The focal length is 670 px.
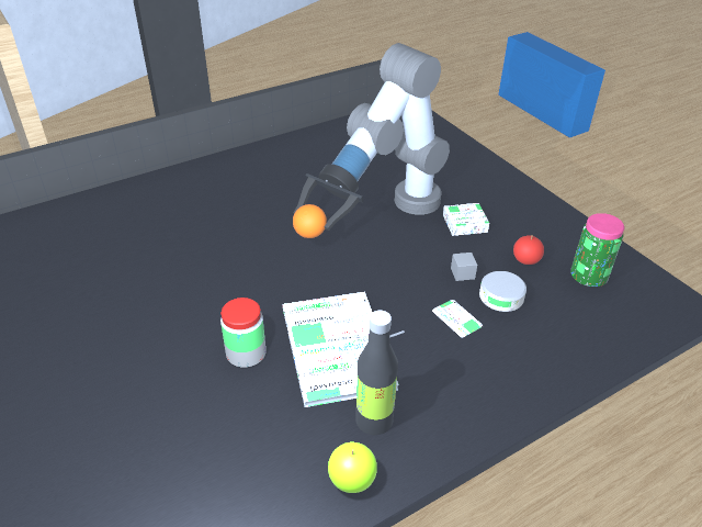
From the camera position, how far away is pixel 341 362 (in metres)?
1.151

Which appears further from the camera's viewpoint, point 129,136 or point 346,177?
point 129,136

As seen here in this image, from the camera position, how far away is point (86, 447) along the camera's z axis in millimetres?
1033

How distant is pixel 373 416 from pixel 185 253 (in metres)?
0.582

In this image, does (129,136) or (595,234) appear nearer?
(595,234)

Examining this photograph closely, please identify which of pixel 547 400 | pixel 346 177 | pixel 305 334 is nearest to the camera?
pixel 547 400

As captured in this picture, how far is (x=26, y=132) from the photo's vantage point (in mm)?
1732

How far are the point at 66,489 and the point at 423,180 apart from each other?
2.977 feet

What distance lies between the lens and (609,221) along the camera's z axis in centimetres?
126.8

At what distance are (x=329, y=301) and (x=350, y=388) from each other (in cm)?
21.0

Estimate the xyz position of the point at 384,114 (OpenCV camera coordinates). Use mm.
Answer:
(66, -293, 1324)

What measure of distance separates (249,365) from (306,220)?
0.295 metres

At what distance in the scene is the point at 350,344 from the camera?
118.4 cm

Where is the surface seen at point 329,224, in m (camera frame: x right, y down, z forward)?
(-0.041, -0.075, 1.287)

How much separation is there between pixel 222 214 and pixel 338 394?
575 mm

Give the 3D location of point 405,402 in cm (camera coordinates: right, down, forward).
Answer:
(8.9, 22.9, 110.7)

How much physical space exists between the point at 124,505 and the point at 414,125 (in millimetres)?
866

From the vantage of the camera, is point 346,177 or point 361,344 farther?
point 346,177

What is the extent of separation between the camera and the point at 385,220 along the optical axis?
148.5cm

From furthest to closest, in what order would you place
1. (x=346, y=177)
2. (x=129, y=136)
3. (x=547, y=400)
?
1. (x=129, y=136)
2. (x=346, y=177)
3. (x=547, y=400)

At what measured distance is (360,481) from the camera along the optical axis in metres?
0.943

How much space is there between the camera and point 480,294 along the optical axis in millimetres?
1287

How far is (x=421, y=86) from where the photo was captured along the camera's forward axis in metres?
1.266
